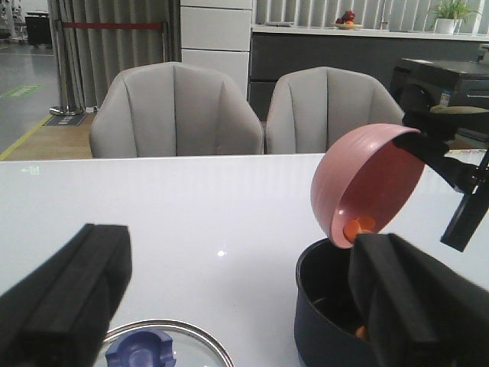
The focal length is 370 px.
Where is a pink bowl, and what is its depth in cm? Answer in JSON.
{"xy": [365, 176], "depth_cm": 40.1}
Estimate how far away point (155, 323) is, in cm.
41.6
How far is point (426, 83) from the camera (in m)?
2.074
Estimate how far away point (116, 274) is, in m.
0.082
